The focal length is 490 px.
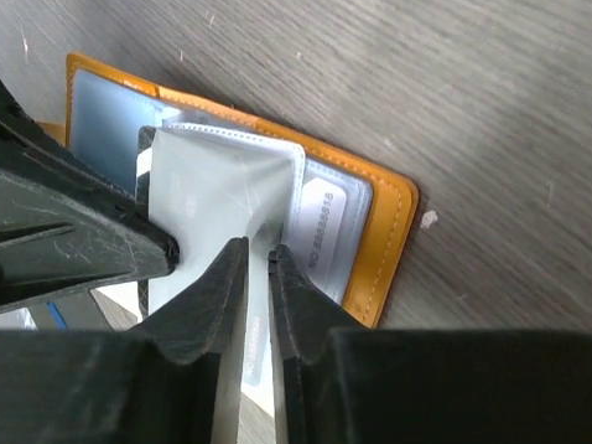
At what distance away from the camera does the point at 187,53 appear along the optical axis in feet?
0.587

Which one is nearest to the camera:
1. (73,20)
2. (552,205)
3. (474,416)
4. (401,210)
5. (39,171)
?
(474,416)

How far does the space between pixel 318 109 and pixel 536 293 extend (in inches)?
2.95

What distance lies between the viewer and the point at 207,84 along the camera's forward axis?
17.5cm

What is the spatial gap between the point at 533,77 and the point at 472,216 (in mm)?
34

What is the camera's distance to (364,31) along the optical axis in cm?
12.7

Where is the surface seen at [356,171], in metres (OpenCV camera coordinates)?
(0.016, -0.014, 0.135)

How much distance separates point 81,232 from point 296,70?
90mm

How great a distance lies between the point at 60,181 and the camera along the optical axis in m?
0.157

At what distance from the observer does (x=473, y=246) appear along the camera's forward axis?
12.1 cm

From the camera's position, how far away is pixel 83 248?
0.536ft

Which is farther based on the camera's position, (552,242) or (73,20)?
(73,20)

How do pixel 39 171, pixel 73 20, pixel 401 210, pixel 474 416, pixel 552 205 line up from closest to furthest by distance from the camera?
1. pixel 474 416
2. pixel 552 205
3. pixel 401 210
4. pixel 39 171
5. pixel 73 20

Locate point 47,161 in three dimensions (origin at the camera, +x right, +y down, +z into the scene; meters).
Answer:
(-0.086, -0.021, 0.161)

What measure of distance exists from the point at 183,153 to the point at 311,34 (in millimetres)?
54

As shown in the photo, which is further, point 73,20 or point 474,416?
point 73,20

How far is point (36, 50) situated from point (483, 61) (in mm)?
264

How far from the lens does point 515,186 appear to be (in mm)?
111

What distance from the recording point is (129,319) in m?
0.263

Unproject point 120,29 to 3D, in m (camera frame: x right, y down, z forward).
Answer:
(-0.078, -0.086, 0.207)

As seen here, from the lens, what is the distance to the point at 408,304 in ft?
0.454

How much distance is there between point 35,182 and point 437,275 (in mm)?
126

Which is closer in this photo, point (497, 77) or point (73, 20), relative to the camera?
point (497, 77)
